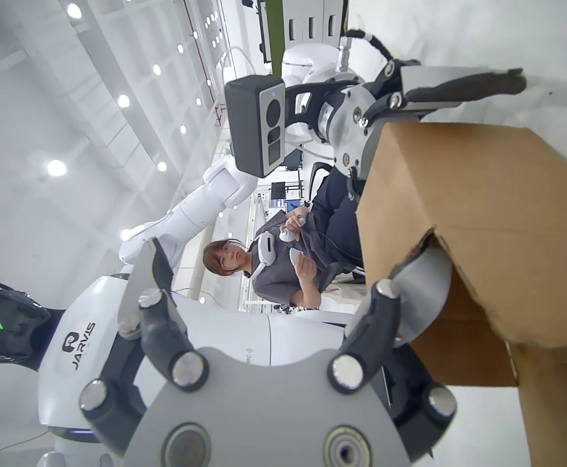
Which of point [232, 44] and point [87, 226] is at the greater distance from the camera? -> point [232, 44]
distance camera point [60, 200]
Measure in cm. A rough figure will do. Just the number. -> 347
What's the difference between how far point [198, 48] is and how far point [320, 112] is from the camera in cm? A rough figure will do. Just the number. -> 571
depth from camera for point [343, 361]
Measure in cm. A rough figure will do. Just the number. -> 6
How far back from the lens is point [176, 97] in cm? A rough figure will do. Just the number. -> 539
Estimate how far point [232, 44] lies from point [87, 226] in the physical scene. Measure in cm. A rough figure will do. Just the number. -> 584
